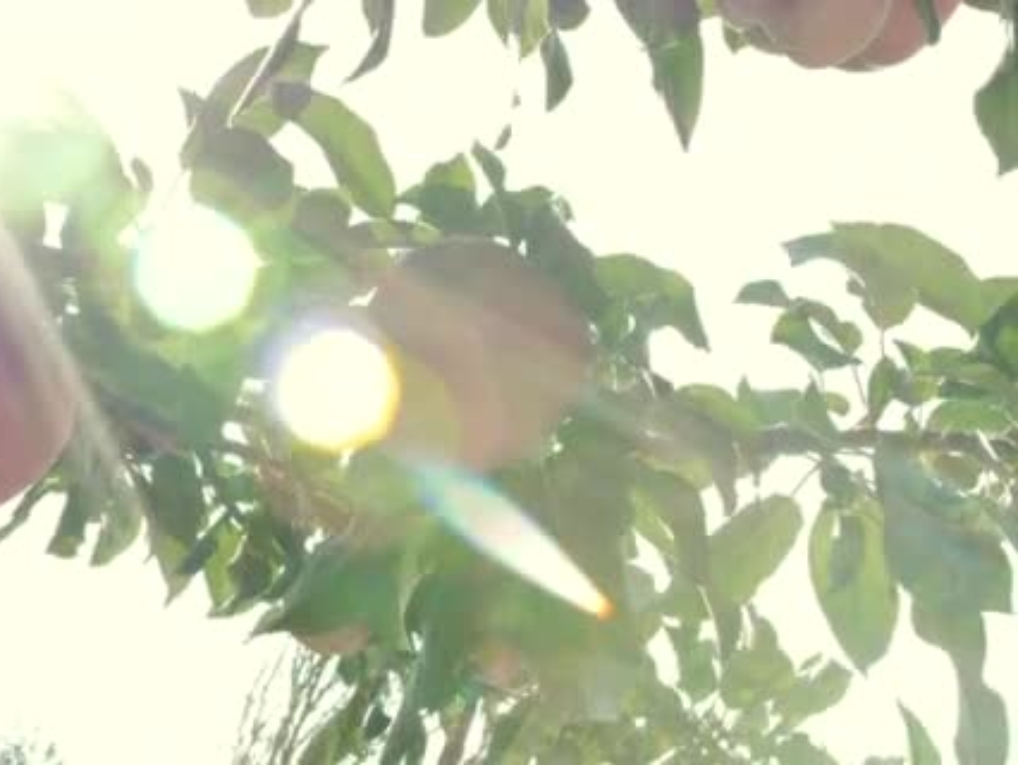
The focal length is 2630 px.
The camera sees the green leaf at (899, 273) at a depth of 747mm.
